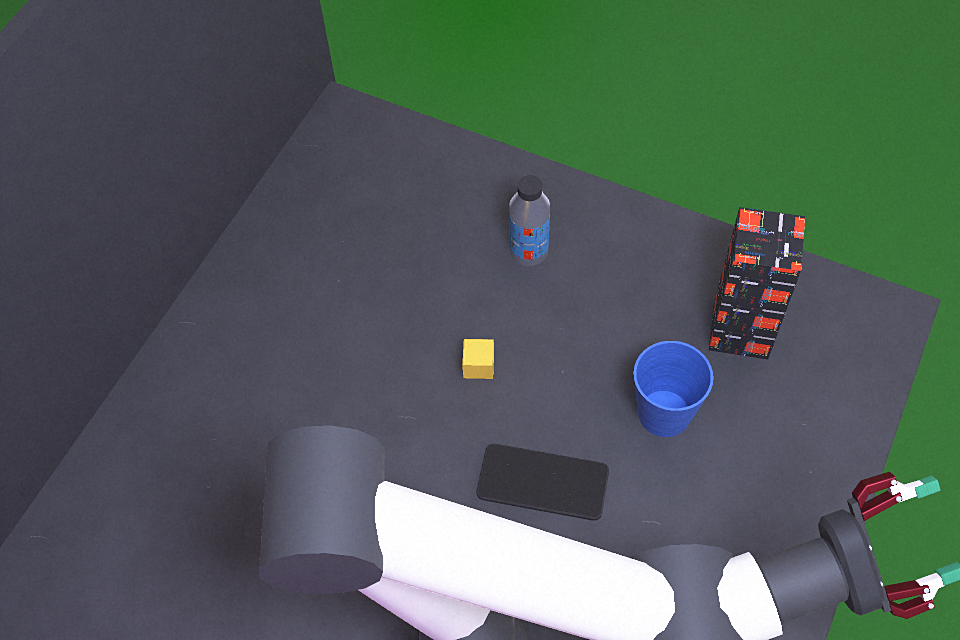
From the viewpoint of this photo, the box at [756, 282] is 4 feet away.
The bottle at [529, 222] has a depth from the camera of 5 feet.
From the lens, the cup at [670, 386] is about 5 feet away.
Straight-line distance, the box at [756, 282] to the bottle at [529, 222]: 1 foot.
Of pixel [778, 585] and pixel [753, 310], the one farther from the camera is pixel [753, 310].
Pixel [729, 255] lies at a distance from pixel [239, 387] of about 2 feet.
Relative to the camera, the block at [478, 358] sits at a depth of 5 feet.
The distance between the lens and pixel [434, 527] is 3 feet.
